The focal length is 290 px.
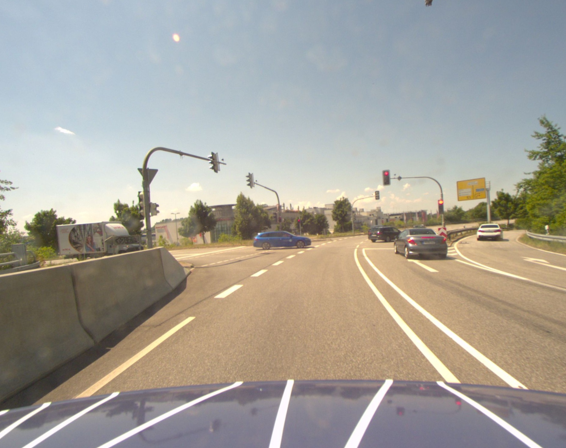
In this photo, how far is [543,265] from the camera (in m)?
10.6

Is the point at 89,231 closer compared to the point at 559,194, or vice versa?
the point at 559,194

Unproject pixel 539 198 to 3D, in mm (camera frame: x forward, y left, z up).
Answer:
(22122, -19982, 1967)

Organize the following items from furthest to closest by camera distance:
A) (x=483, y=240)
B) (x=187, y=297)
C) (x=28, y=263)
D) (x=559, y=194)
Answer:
(x=483, y=240) → (x=559, y=194) → (x=28, y=263) → (x=187, y=297)

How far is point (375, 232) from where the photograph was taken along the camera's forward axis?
26.1 meters

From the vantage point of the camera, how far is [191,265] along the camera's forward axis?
49.1ft

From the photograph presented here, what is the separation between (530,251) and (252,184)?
20.0 metres

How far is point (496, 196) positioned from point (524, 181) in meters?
37.7

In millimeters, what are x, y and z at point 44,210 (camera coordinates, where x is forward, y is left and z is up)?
(50321, 40035, 2168)

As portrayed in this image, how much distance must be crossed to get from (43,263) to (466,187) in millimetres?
56553

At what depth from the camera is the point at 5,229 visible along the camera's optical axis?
396 inches

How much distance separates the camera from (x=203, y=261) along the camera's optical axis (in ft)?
55.9

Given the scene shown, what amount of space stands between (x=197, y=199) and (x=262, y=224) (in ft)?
41.2

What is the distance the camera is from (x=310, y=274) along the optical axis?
33.6 feet

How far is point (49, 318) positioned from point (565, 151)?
32993 millimetres

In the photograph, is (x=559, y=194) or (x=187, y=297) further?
(x=559, y=194)

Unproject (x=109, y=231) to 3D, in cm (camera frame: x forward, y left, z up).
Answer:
(2535, 1473, -68)

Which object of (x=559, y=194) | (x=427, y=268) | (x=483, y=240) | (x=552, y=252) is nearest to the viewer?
(x=427, y=268)

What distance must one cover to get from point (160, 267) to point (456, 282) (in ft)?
26.4

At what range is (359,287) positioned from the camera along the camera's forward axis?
7720mm

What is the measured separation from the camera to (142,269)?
6.50 m

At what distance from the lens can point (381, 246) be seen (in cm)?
2196
